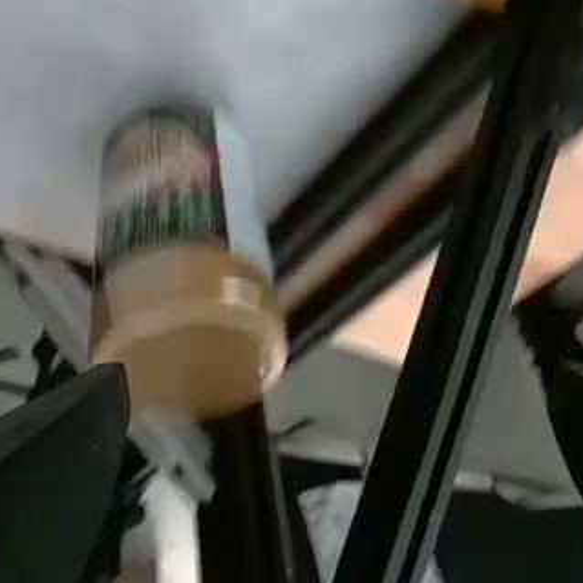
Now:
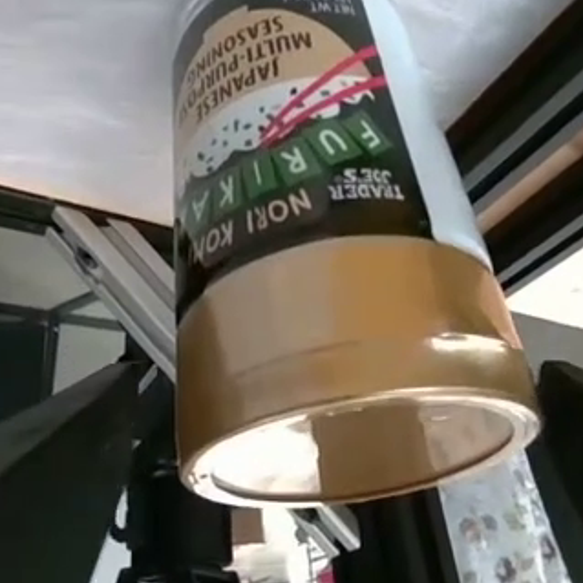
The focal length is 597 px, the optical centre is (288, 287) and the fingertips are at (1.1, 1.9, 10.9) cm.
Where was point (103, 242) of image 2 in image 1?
[37, 269]
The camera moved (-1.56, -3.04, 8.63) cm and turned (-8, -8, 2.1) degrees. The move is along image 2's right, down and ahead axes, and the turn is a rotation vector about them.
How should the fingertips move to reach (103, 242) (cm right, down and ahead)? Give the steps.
Same point in image 1: (37, 269)
Lens distortion: small
Without the rotation = (37, 269) rotated by (8, 8, -2.1) degrees = (126, 195)
Shift in y = 195 - 242 = -47 px
Pixels from centre = 195 - 287 = -92 px
Depth = (focal length × move down - pixels from centre × move ahead) / shift = (597 × (-3.04) - (-92) × 8.63) / (-47) = (-1814.88 - (-793.96)) / (-47) = -1020.92 / (-47) = 21.7 cm
Right of the camera = (x - centre x) × depth / focal length = (103 - 288) × 21.7 / 597 = -6.7 cm
Down from the camera = (y - centre y) × depth / focal length = (242 - 287) × 21.7 / 597 = -1.6 cm
From the fingertips = (right, down, depth) - fingertips = (-6.7, -1.6, 21.7) - (1.1, 1.9, 10.9) = (-7.8, -3.5, 10.8) cm
Would closing now pinch that exact spot? no
